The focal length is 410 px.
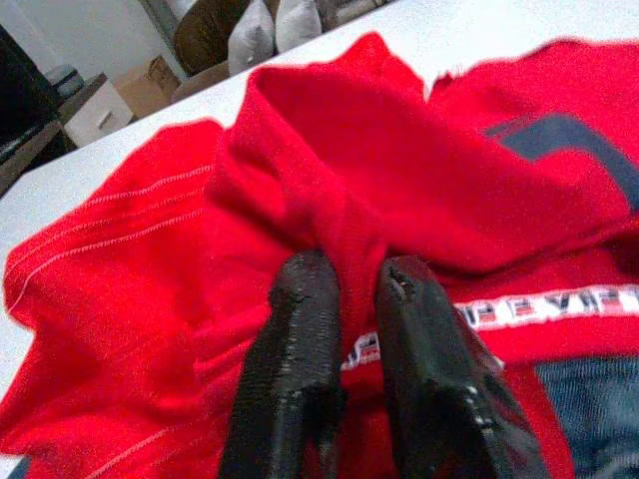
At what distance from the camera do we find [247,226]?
0.356 feet

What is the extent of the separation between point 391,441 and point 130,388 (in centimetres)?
7.9

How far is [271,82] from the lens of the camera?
0.338 feet

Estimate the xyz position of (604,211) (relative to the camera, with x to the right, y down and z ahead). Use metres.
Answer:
(0.078, -0.008, 0.112)

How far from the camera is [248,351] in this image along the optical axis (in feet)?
0.22

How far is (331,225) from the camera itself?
88mm

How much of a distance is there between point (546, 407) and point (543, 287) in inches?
1.23

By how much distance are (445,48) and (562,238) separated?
36.8cm

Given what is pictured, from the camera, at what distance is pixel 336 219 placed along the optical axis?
3.46 inches

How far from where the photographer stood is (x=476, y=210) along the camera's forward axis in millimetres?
109

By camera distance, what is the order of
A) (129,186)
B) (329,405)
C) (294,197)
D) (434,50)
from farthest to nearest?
(434,50) → (129,186) → (294,197) → (329,405)

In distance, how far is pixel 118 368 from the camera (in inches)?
4.52

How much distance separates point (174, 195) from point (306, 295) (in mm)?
87

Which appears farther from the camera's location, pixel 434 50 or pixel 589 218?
pixel 434 50

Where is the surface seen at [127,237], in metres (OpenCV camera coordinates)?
(-0.064, -0.001, 0.131)

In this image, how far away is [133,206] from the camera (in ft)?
0.45

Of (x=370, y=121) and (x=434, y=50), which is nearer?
(x=370, y=121)

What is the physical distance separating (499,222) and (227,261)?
7.4cm

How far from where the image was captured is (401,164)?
0.11m

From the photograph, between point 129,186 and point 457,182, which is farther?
point 129,186

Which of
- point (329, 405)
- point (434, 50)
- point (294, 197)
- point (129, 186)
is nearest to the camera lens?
point (329, 405)

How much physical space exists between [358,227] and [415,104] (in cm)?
3.9

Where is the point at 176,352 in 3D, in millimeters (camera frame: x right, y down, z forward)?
(-41, 31, 112)
